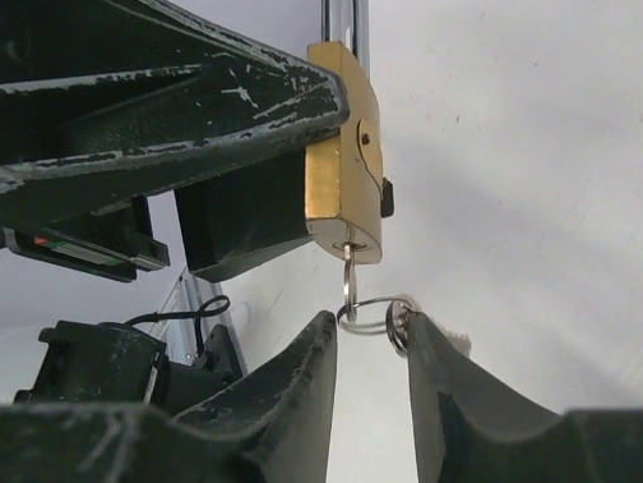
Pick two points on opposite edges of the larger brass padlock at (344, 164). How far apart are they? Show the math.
Actual size: about 5.5 cm
Edge pixels: (343, 257), (346, 47)
Apparent size = sqrt((346 - 343)^2 + (257 - 47)^2) = 210 px
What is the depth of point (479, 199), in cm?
30.1
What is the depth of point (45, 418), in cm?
3.4
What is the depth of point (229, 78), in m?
0.116
